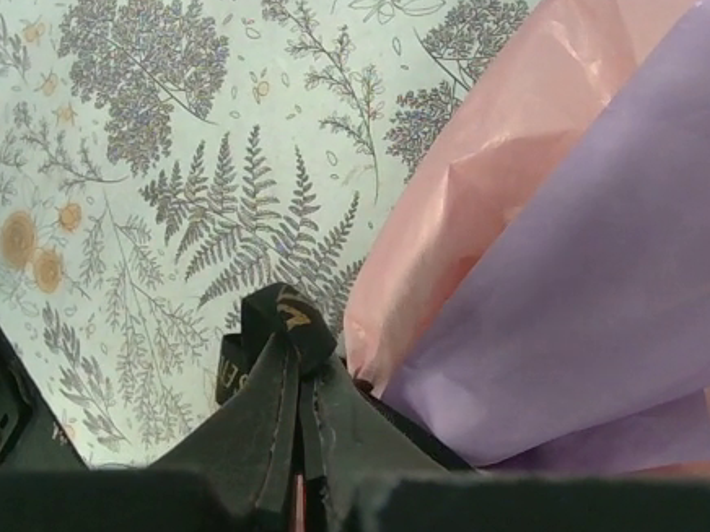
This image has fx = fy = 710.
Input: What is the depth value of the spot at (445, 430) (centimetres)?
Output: 20.8
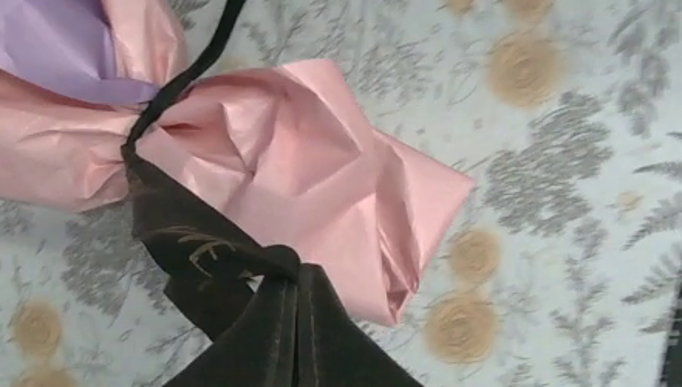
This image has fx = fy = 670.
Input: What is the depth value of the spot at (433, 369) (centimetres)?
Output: 37.4
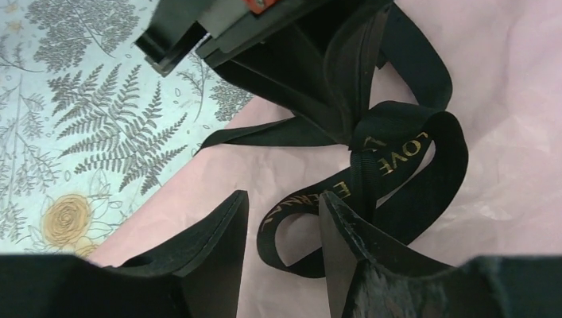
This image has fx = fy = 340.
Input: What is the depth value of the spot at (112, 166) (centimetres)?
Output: 27.0
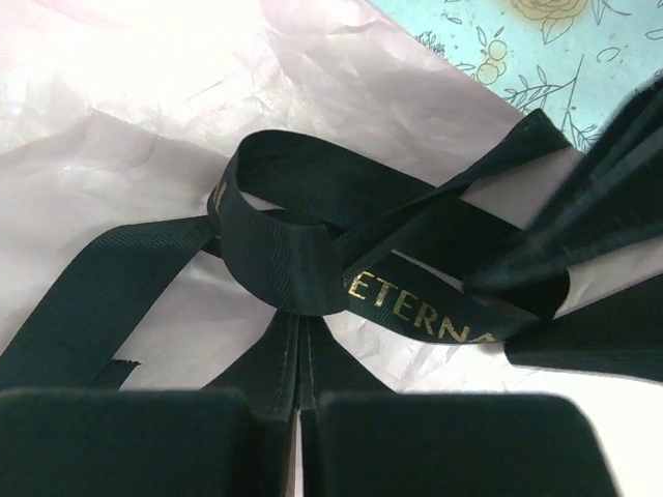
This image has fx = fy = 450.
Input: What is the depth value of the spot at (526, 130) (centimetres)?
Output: 17.0
